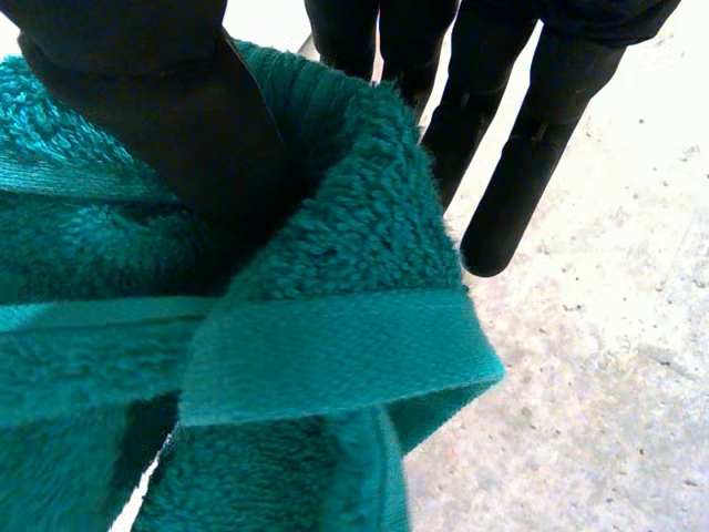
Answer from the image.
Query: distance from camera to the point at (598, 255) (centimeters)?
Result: 65 cm
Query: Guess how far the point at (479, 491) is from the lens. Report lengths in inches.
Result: 24 in
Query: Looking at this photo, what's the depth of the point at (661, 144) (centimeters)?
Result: 67 cm
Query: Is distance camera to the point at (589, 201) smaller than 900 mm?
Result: Yes
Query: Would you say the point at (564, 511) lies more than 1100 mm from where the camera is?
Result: No
